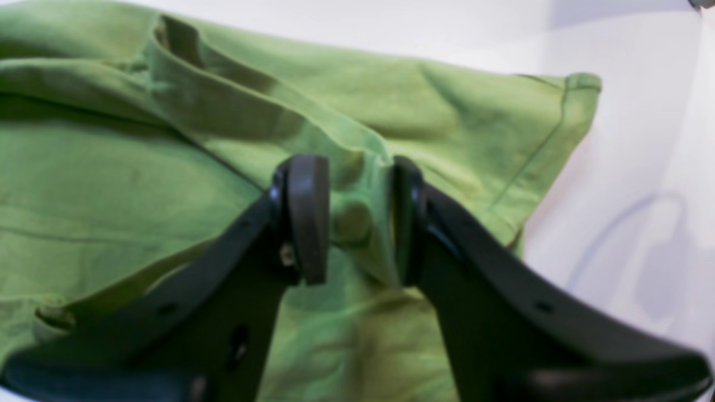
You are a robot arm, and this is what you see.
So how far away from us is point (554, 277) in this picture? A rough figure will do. ~175 mm
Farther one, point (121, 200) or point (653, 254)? point (653, 254)
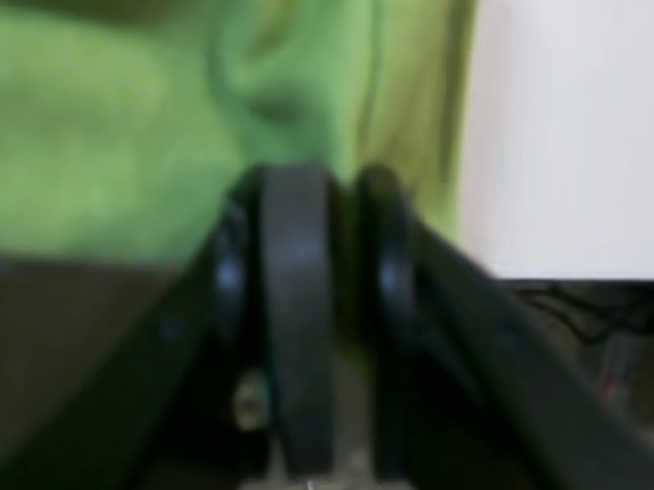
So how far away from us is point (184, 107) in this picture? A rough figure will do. ~127 mm
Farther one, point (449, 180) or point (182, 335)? point (449, 180)
